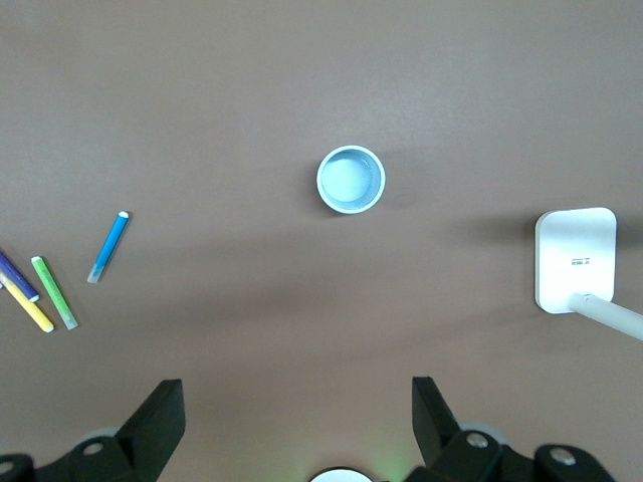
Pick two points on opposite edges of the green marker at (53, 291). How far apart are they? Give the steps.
True size ≈ 13.1 cm
Endpoints: (35, 257), (73, 327)
Size in pixels = √((73 − 35)² + (327 − 257)²) = 80 px
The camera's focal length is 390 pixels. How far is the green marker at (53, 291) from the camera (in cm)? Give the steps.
Distance from the camera = focal length × true size / size in pixels = 390 × 13.1 / 80 = 63.9 cm
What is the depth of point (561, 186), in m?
0.608
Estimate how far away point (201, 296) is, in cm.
65.2
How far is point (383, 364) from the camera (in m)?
0.668
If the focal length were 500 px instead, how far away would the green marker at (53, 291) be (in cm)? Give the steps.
Distance from the camera = focal length × true size / size in pixels = 500 × 13.1 / 80 = 81.9 cm
